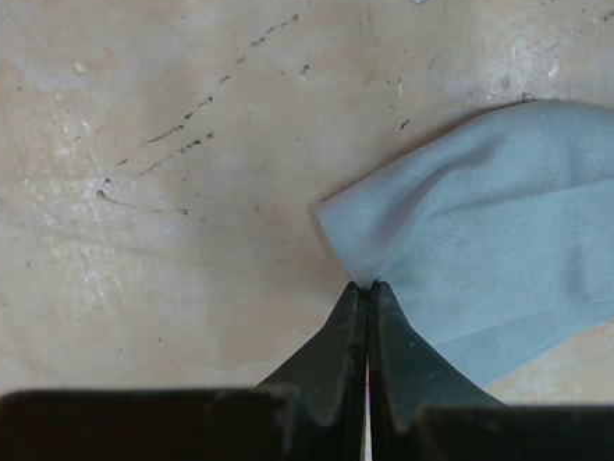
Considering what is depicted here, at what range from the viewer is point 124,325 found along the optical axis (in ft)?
0.51

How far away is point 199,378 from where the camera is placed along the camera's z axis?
0.16m

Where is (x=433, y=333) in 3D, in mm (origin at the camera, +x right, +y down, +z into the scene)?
(36, 29, 152)

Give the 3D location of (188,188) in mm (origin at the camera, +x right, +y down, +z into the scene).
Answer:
(-30, -11, 145)

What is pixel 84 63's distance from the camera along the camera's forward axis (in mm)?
137

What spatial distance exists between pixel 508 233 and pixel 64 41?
0.12m

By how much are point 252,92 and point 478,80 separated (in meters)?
0.06

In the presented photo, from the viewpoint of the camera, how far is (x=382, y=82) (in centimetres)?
13.6

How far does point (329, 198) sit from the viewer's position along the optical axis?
0.14 m

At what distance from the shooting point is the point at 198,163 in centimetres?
14.3

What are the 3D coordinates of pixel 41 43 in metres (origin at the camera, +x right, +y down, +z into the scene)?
(-0.063, -0.045, 0.136)

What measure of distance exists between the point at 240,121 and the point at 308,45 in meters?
0.03

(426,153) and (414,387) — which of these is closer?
(414,387)

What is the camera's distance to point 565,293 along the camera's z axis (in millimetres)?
147

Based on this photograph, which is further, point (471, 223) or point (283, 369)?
point (471, 223)

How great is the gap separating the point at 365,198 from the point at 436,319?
0.133ft

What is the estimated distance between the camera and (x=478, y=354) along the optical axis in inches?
6.10

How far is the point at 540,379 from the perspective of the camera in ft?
0.52

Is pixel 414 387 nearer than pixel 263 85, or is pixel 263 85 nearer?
pixel 414 387

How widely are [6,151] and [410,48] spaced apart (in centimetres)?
10.4

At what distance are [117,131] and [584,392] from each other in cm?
15.4
